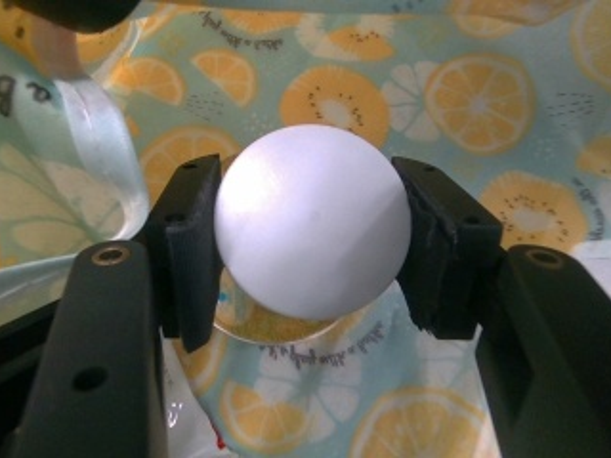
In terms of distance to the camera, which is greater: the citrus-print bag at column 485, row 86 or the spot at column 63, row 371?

citrus-print bag at column 485, row 86

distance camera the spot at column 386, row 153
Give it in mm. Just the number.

184

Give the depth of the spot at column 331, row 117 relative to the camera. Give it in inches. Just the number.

7.3

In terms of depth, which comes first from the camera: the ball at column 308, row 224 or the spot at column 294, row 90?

ball at column 308, row 224

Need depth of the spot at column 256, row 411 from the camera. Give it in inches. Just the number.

5.9

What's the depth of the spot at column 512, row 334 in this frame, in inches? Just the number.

3.0

